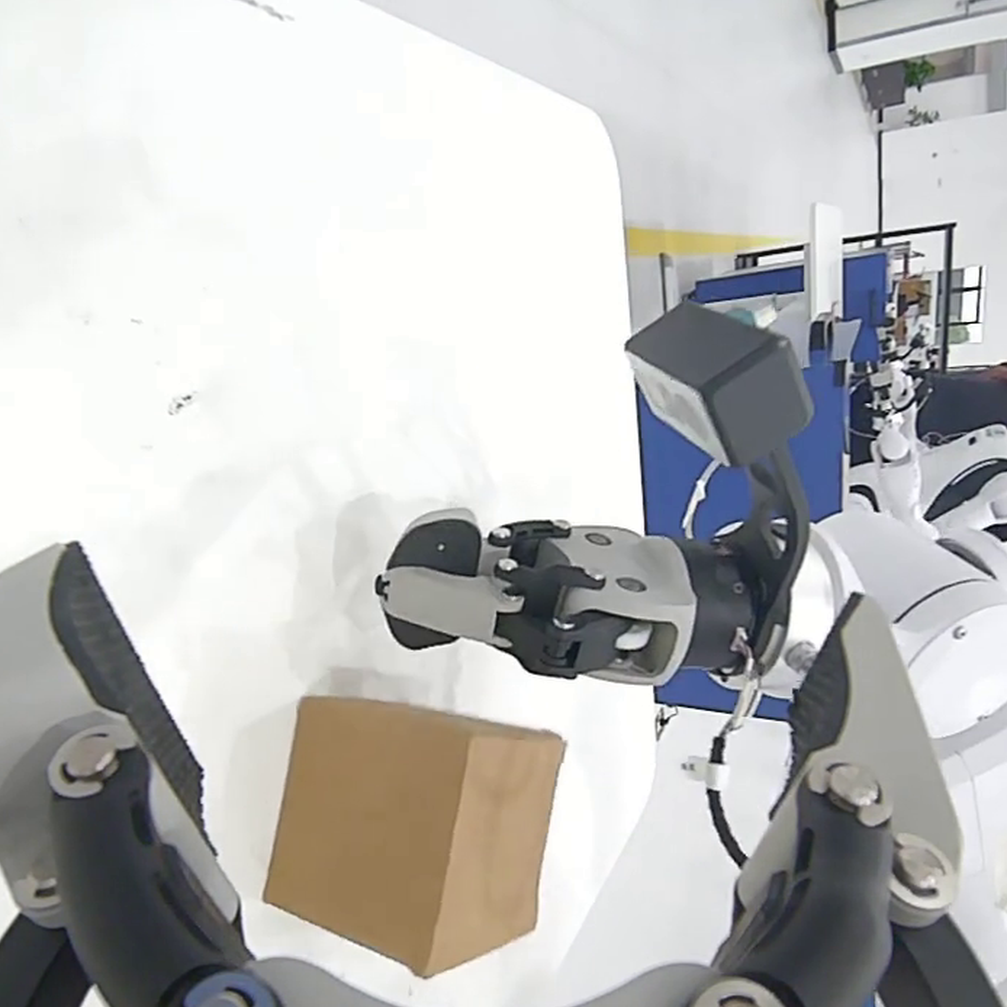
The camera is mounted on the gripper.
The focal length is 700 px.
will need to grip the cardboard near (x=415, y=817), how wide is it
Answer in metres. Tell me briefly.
The span of the cardboard near (x=415, y=817) from edge to edge is 0.105 metres.
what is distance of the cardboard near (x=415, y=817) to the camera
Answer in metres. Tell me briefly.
Seen from the camera, the cardboard near (x=415, y=817) lies at a depth of 0.245 metres.
